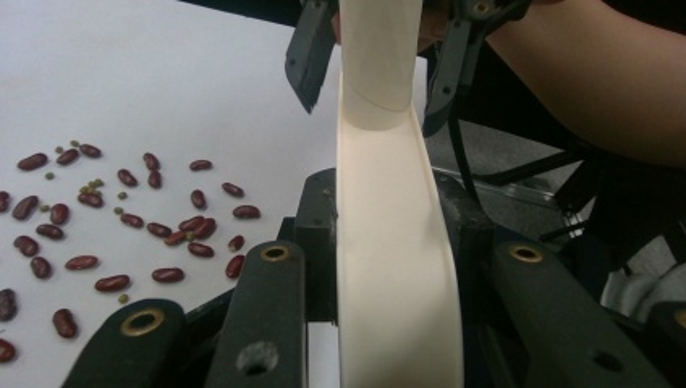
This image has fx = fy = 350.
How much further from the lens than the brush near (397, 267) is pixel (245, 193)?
Approx. 178 mm
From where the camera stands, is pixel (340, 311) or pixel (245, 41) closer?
Pixel (340, 311)
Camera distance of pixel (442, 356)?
Approx. 69 mm
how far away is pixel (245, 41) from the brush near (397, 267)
Approx. 417 mm
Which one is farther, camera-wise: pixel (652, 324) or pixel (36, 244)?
Pixel (36, 244)
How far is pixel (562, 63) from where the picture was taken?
Approx. 257 mm
